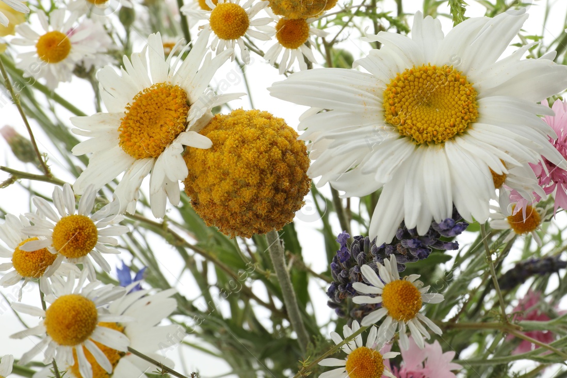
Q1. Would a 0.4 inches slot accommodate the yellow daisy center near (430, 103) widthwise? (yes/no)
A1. no

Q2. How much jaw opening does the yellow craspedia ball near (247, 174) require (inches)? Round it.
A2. I'd say 1 inch.

